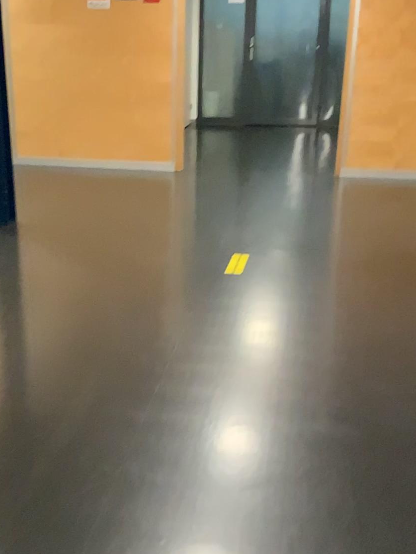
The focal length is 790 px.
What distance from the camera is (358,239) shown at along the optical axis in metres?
5.06

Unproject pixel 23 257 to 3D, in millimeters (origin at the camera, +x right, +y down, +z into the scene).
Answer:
(-1076, -113, 4565)

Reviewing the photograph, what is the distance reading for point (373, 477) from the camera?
2571mm

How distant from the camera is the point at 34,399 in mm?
3048

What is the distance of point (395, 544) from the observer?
2.23 meters

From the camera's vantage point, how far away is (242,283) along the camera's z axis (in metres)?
4.31

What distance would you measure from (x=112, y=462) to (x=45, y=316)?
1390 millimetres

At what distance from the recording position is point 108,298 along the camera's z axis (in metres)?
4.05

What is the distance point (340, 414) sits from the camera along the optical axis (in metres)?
3.00

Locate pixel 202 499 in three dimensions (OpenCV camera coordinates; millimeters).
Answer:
(-18, 681, 2393)

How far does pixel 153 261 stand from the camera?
455 cm

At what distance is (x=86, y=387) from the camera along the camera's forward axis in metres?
3.15

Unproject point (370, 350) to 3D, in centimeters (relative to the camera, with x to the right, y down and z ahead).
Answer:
(71, 33, 351)
